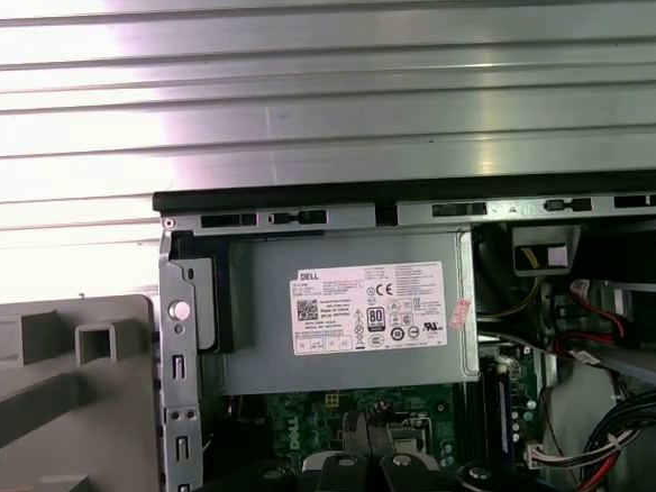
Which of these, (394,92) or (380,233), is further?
(394,92)

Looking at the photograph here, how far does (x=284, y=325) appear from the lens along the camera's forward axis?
22.3 centimetres

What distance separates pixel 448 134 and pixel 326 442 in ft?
0.912

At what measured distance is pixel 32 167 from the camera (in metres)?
0.386

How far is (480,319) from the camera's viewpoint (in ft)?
1.211

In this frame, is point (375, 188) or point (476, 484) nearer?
point (476, 484)

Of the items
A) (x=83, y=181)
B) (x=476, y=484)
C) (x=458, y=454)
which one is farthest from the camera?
(x=83, y=181)

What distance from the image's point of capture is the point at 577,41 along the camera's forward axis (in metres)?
0.391

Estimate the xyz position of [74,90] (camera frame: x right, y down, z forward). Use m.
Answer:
(-0.219, -0.134, 0.389)

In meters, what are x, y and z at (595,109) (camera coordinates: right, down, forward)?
(0.237, -0.121, 0.388)

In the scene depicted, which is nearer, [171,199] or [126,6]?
[171,199]

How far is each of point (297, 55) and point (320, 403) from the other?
0.296m

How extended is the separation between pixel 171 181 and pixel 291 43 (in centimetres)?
15.9

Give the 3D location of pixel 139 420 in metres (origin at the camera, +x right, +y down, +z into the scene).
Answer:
(-0.157, 0.146, 0.368)

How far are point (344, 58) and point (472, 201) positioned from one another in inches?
9.09

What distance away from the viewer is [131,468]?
36.6 cm

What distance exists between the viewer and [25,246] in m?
0.382

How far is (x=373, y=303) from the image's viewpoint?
0.223 metres

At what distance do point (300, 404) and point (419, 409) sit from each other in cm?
9.7

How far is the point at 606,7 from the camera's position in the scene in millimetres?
393

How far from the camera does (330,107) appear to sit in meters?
0.388

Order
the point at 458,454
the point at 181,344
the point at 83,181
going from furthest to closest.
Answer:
the point at 83,181
the point at 458,454
the point at 181,344
